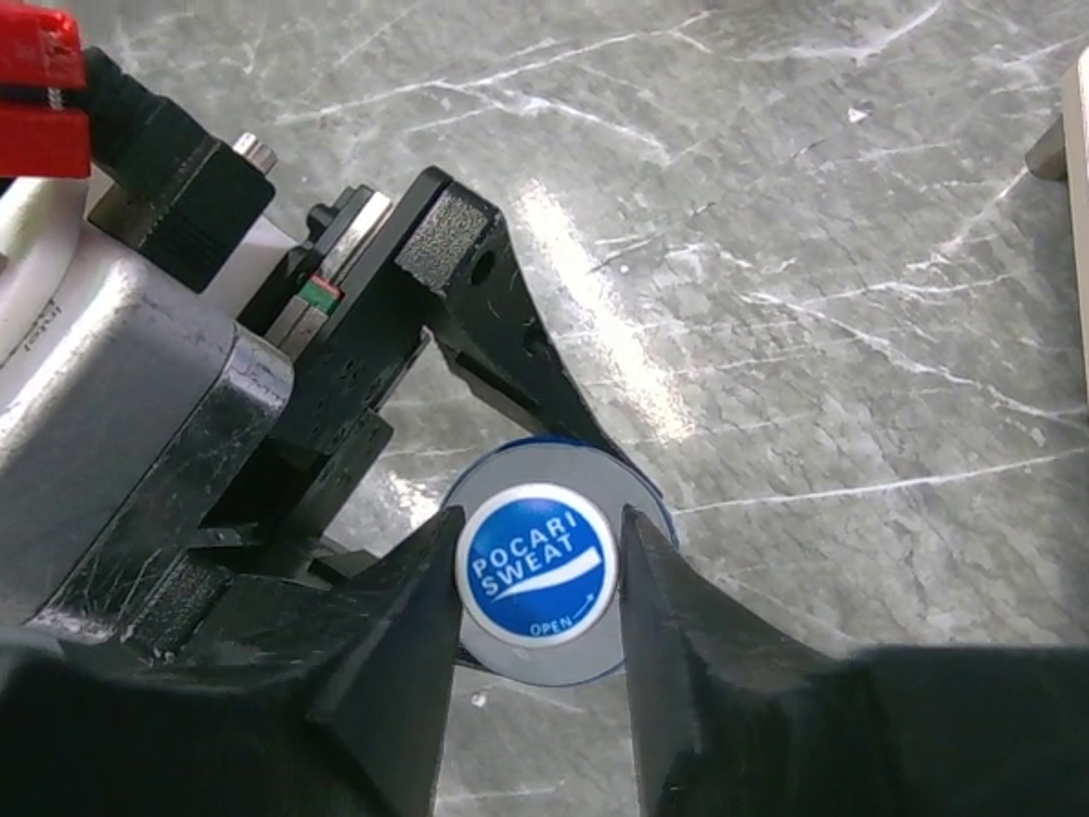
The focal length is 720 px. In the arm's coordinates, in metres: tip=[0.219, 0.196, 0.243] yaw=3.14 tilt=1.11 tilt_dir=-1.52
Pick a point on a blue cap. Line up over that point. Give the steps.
Blue cap: pixel (536, 549)
Spot straight below the gripper: (541, 524)
Error right in the image: about 0.002 m
Error up in the image: about -0.007 m
Image right, in the arm's axes = (cos(yaw), sin(yaw)) = (cos(3.14), sin(3.14)) = (-1.000, 0.002)
Image up, in the arm's axes = (-sin(yaw), cos(yaw)) = (-0.002, -1.000)
Move = error right * image right + error up * image up = 0.002 * (-1.000, 0.002) + (-0.007) * (-0.002, -1.000) = (-0.002, 0.007) m
Goal = tip + move = (0.219, 0.196) + (-0.002, 0.007) = (0.217, 0.203) m
Length of the move = sqrt((-0.002)^2 + 0.007^2) = 0.007 m
Lined up to begin with (within 0.02 m)? 0.007 < 0.02, so yes
